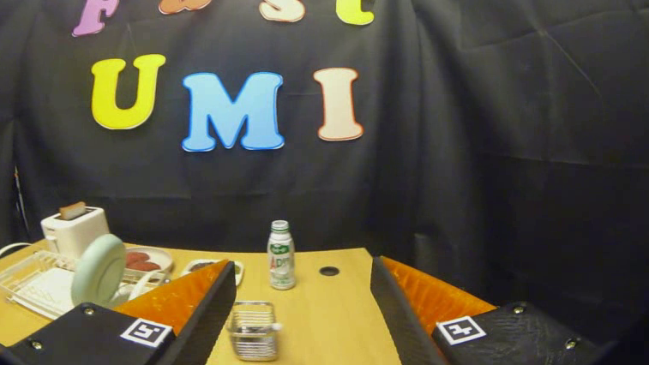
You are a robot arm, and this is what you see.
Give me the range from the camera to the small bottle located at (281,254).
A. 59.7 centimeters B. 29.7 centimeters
A
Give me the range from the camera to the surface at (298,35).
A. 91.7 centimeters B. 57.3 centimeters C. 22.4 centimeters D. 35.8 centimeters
A
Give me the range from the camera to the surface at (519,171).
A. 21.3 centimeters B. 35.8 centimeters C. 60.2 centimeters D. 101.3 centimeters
C
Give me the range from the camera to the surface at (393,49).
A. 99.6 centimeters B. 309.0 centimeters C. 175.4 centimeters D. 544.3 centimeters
A
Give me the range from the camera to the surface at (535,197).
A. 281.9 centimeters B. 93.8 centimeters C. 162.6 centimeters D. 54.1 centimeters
D
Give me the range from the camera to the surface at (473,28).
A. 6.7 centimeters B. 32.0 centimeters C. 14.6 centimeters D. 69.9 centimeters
D
